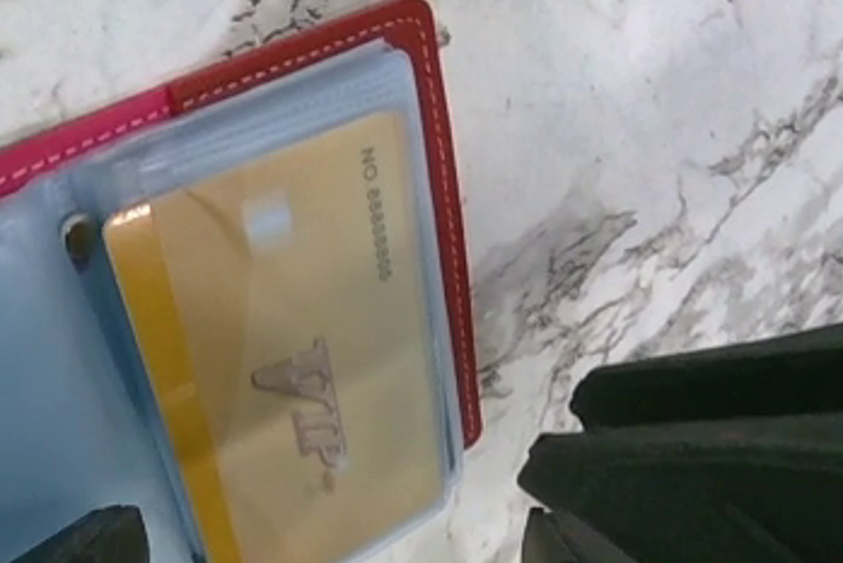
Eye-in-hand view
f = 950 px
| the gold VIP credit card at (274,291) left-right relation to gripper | left |
